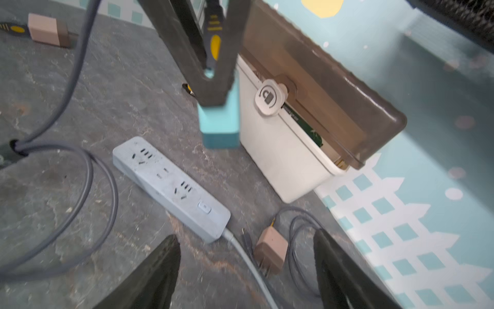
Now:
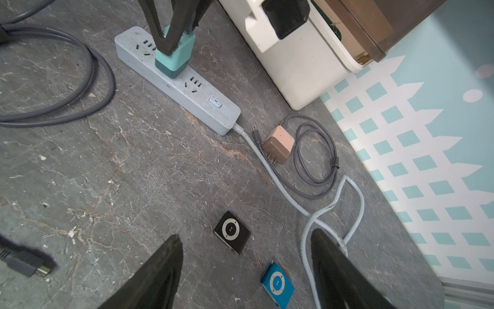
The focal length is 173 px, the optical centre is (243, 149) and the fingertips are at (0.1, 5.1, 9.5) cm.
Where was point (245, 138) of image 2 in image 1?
[235, 245]
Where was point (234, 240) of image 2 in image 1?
out of view
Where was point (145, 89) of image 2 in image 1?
[131, 197]
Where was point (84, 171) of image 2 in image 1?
out of view
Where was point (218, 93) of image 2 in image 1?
[208, 197]
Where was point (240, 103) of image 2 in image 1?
[230, 201]
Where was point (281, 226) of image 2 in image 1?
out of view
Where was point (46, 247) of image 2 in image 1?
out of view
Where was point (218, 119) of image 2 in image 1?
[206, 228]
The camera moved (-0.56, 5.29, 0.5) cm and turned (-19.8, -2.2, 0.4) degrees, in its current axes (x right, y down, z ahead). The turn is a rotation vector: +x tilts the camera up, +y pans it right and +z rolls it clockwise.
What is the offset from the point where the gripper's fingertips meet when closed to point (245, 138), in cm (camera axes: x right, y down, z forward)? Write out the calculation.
Match in image 1: (235, 245)
Lens distortion: small, but non-square pixels can throw off triangulation
Depth by eye ~ 26.8 cm
Right of the camera = (x - centre x) * depth / focal length = (245 - 243) * 26.8 / 173 = 0.3 cm
Down from the camera = (y - centre y) * depth / focal length = (138 - 149) * 26.8 / 173 = -1.7 cm
From the fingertips = (right, down, depth) - fingertips = (0.3, -1.7, 26.8) - (0.1, 5.1, 9.5) = (0.2, -6.8, 17.3) cm
If I closed now, would that point be between the fingertips? no
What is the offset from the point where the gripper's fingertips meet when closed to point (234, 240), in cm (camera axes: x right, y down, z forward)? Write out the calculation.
Match in image 1: out of view, so can't triangulate
Depth by eye ~ 20.6 cm
Right of the camera ~ -1.1 cm
Down from the camera ~ 10.1 cm
From the fingertips = (right, down, depth) - fingertips = (-1.1, 10.1, 20.6) - (0.1, 5.1, 9.5) = (-1.2, 5.0, 11.1) cm
If I closed now, would that point be between the fingertips? no
